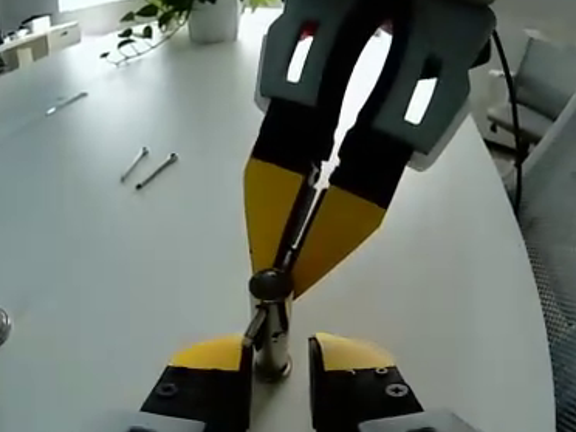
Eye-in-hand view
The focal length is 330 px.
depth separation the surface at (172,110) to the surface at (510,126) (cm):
89.5
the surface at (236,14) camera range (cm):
67.9
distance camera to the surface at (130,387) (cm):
12.2
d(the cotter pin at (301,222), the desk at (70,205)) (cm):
20.1
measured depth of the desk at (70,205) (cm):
21.4
